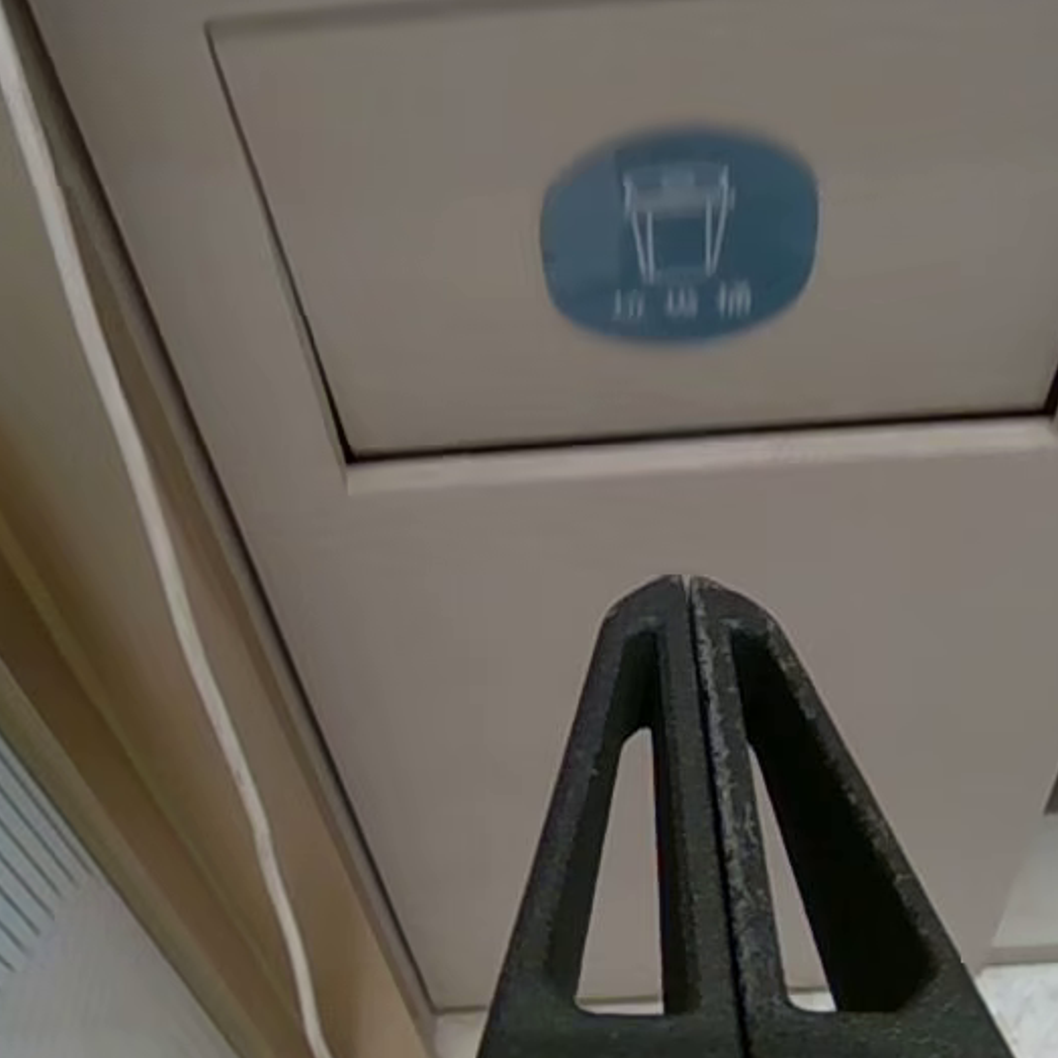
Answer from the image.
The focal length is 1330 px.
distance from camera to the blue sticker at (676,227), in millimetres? Approximately 475 millimeters.
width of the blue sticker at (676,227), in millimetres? Approximately 101 millimeters.
